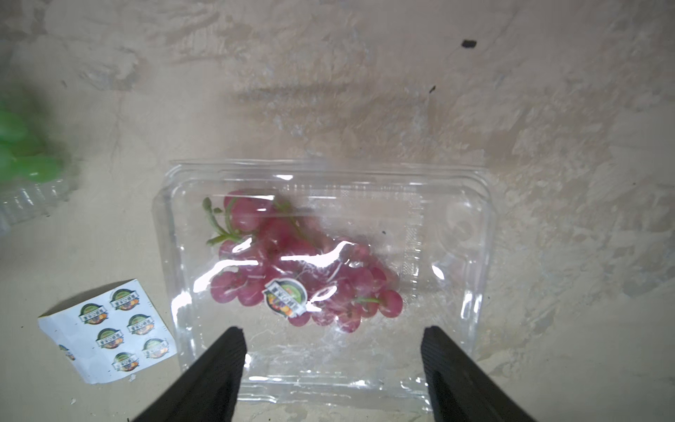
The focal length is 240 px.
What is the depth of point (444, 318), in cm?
20.1
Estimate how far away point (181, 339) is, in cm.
21.9
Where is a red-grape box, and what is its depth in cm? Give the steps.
Location: (456, 255)
Opposite edges: (164, 278), (484, 292)
Apparent size = sqrt((484 - 164)^2 + (292 - 278)^2) = 320 px
Physical size ≈ 27.1 cm
Distance from the camera = focal length * physical size / apparent size = 240 * 27.1 / 320 = 20.3 cm
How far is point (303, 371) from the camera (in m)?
0.225
